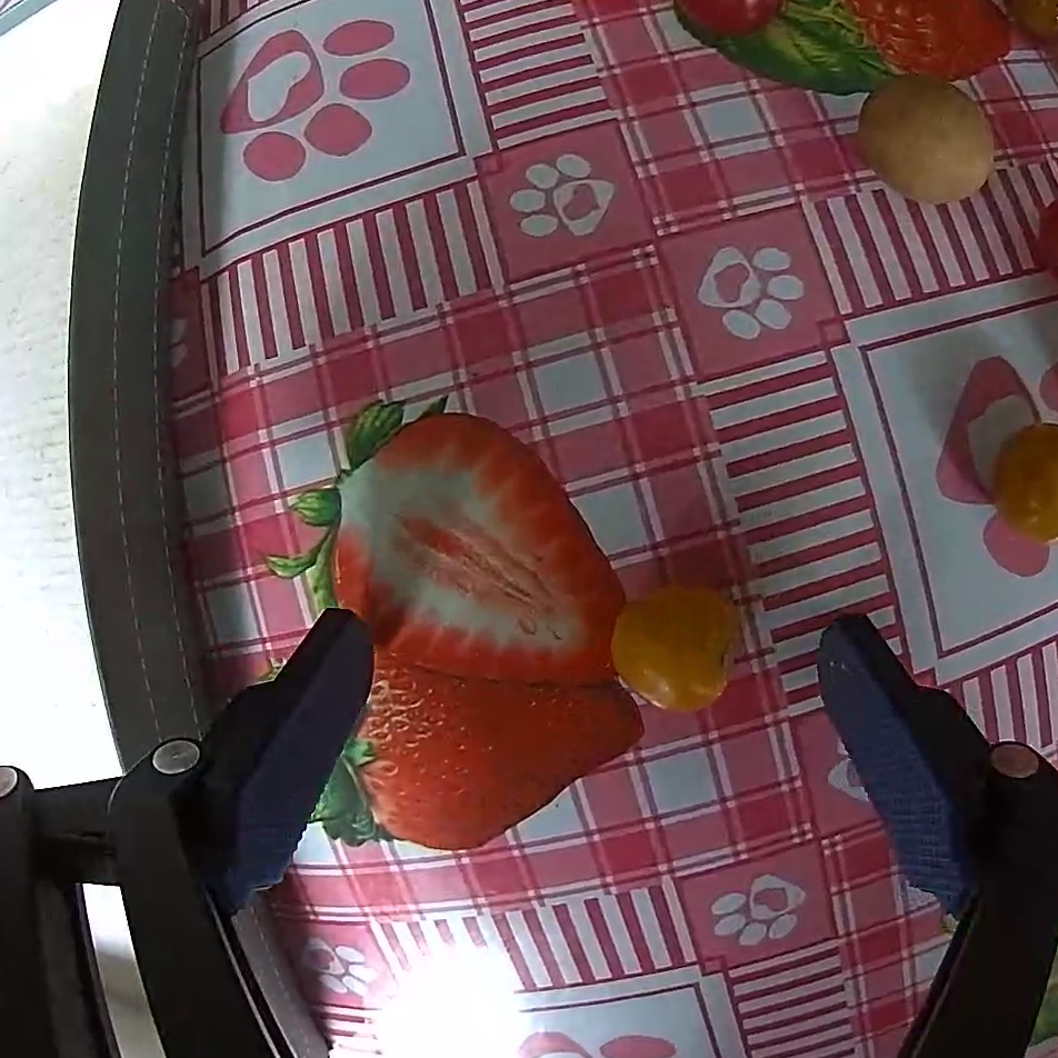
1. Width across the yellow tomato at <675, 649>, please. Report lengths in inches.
0.8in
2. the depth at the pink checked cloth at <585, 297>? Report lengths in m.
0.126m
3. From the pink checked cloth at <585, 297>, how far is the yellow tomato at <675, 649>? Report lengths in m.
0.065m
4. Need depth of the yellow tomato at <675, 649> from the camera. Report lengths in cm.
10.5cm
